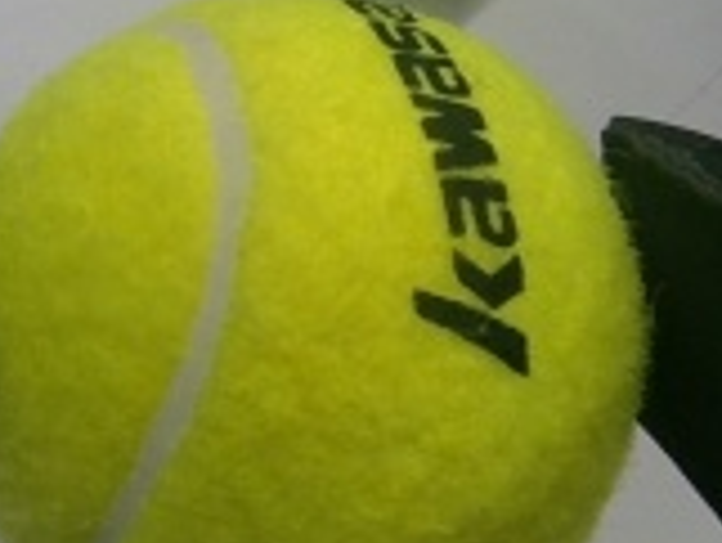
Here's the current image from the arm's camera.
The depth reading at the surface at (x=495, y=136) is 2.7 inches.
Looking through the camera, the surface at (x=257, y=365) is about 2.4 inches away.
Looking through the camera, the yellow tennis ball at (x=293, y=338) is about 2.4 inches away.
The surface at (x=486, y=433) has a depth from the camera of 2.5 inches.
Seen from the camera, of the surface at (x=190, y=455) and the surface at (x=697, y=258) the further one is the surface at (x=697, y=258).
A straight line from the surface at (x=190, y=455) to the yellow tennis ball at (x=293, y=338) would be 0.4 inches long.
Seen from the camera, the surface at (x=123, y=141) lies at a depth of 2.5 inches.
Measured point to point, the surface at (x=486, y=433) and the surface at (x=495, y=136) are 0.8 inches apart.
